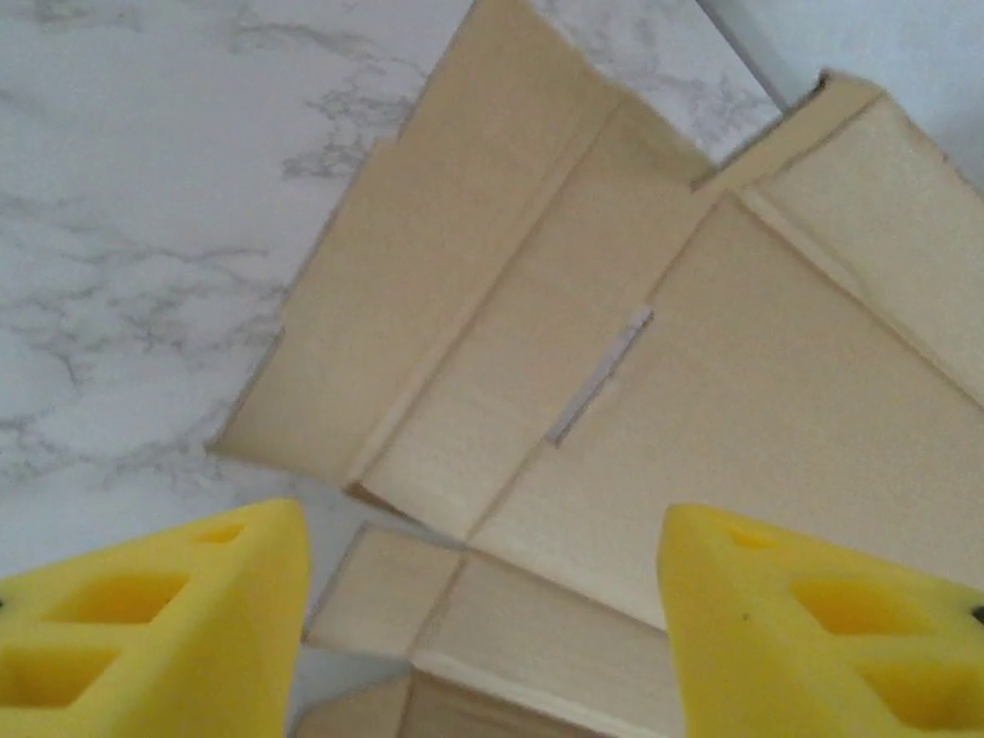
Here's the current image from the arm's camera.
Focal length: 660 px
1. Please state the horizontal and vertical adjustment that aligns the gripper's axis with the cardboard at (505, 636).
Right by 0.8 centimeters / down by 15.7 centimeters
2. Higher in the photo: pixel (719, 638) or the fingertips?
The fingertips
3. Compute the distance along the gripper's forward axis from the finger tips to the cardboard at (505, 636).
About 9.6 centimeters
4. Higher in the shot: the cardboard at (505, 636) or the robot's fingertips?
The robot's fingertips
